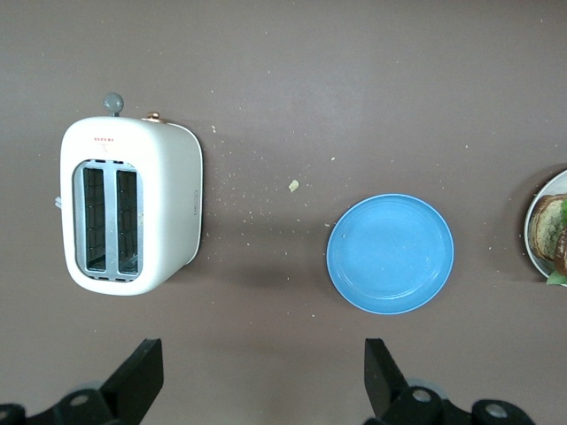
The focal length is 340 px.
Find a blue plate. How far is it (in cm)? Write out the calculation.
Position in the image: (391, 250)
Opposite edges: (327, 254), (453, 254)
Apparent span = 453 - 327 = 126 px
True span ≈ 19.6 cm
Distance = focal length * true span / apparent span = 340 * 19.6 / 126 = 52.9 cm
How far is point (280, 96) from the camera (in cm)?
52.8
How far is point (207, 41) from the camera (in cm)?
51.9
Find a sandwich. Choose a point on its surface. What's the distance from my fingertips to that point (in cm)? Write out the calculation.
Where the fingertips would meet: at (264, 345), depth ≈ 16.4 cm
Sandwich: at (547, 223), depth ≈ 51.4 cm
Forward = object depth - fingertip depth = 51.4 - 16.4 = 35.0 cm
Right of the fingertips ≈ 40.5 cm
Down from the fingertips ≈ -5.1 cm
Straight-line distance = sqrt(forward^2 + right^2 + down^2) = sqrt(35.0^2 + 40.5^2 + (-5.1)^2) = 53.8 cm
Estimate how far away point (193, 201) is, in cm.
51.2
